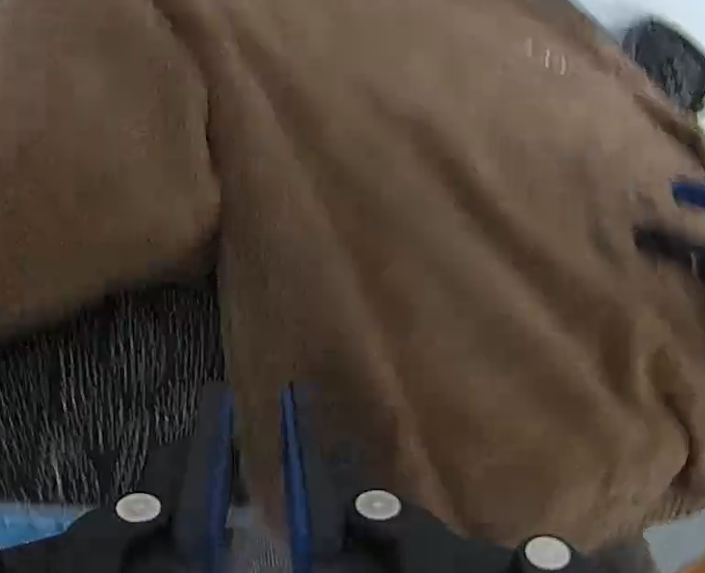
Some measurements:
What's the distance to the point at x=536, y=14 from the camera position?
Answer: 537 mm
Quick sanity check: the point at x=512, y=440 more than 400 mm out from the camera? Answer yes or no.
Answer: no
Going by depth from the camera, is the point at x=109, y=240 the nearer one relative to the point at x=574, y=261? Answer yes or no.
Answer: yes
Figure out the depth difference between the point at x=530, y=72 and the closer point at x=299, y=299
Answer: 236 mm
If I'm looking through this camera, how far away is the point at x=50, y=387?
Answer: 127 mm
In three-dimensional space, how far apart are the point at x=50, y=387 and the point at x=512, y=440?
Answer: 140 mm
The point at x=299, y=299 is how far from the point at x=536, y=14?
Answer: 519 mm
